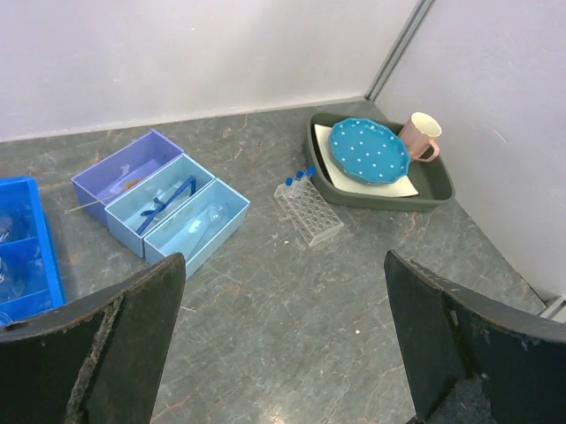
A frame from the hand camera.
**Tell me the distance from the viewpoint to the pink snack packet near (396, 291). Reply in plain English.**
I can't find the pink snack packet in this picture.

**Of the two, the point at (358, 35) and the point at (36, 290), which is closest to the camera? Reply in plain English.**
Of the two, the point at (358, 35) and the point at (36, 290), the one nearest the camera is the point at (36, 290).

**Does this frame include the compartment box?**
Yes

